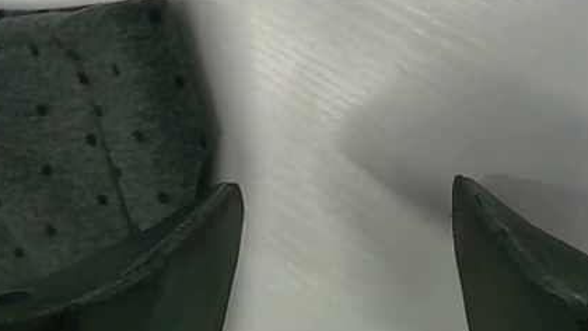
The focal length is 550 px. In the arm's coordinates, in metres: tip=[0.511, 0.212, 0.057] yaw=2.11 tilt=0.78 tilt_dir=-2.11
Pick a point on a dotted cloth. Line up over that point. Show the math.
Dotted cloth: at (62, 133)
Where the gripper would land: (371, 165)
Gap right in the picture ≈ -0.110 m
Gap up in the picture ≈ 0.004 m
Picture right, in the arm's axes = (cos(yaw), sin(yaw)) = (cos(2.11), sin(2.11)) = (-0.513, 0.858)
Picture up, in the arm's axes = (-sin(yaw), cos(yaw)) = (-0.858, -0.513)
Move = gap right × picture right + gap up × picture up = -0.110 × (-0.513, 0.858) + 0.004 × (-0.858, -0.513) = (0.053, -0.096) m
Goal = tip + move = (0.511, 0.212) + (0.053, -0.096) = (0.564, 0.116) m
Length of the move = √(0.053² + (-0.096)²) = 0.110 m
Lined up to begin with (within 0.02 m)? 0.110 ≥ 0.02, so no
